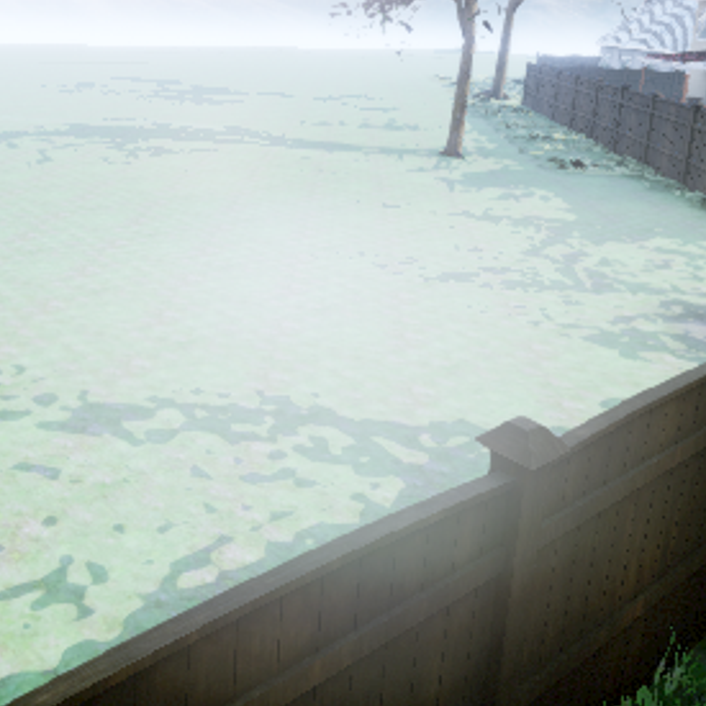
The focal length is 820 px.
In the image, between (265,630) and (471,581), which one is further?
(471,581)

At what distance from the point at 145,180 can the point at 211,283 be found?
8515mm

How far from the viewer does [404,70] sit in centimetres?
7600

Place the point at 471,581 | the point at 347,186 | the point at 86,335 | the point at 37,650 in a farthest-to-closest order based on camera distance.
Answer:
1. the point at 347,186
2. the point at 86,335
3. the point at 37,650
4. the point at 471,581

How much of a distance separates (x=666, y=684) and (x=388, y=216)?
13.7 m

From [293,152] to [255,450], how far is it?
1965 cm

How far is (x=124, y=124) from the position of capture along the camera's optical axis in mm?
30674

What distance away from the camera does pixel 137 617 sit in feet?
21.4

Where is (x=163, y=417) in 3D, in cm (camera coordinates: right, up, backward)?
(-218, -69, -938)

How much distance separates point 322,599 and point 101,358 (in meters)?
7.79

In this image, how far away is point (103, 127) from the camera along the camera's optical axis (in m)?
29.5

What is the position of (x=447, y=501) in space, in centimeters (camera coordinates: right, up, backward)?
(40, -64, -400)

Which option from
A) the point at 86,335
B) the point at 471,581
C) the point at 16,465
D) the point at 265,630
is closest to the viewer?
the point at 265,630

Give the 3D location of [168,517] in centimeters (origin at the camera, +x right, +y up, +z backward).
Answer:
(-171, -145, -771)

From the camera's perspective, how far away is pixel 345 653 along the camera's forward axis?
3.74 meters

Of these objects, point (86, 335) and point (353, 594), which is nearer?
point (353, 594)

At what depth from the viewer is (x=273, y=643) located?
3430mm

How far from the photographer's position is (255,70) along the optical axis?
216 ft

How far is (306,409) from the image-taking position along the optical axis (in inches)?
391

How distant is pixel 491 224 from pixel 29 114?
2330 centimetres

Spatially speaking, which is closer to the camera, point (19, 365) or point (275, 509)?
point (275, 509)

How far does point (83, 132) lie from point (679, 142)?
19.6 metres

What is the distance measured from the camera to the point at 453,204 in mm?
20970
